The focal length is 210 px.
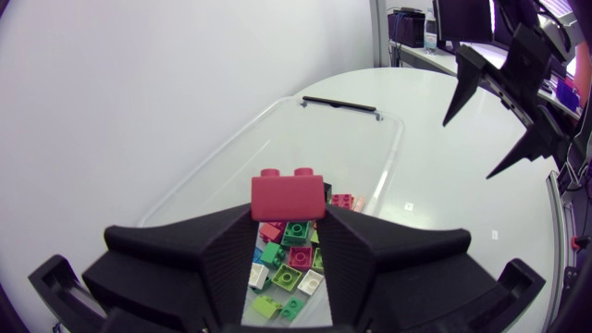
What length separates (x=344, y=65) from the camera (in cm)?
98.9

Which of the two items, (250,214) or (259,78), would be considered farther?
(259,78)

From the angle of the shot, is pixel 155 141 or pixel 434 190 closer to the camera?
pixel 434 190

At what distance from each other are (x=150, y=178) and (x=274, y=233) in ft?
1.069

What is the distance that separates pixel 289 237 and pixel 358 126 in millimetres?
179

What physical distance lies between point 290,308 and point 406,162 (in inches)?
13.85

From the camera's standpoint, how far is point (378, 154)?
0.864 feet

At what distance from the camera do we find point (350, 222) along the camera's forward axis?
6.2 centimetres

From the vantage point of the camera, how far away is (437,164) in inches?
14.37

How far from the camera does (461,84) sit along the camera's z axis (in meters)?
0.150

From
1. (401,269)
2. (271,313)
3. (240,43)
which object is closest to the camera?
(401,269)

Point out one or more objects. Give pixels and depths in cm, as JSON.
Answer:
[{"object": "container", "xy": [277, 139], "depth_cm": 30.8}, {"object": "red brick", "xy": [289, 193], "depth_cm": 8.5}]

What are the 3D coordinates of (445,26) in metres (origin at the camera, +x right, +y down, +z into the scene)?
(0.873, -0.689, 0.755)

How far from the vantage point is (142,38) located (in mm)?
312

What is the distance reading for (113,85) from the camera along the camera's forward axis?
0.968 feet

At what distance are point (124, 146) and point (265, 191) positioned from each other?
1.398ft

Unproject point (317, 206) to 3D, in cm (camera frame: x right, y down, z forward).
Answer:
(1.2, 2.3, 8.3)

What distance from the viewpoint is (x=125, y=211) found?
36.5 centimetres
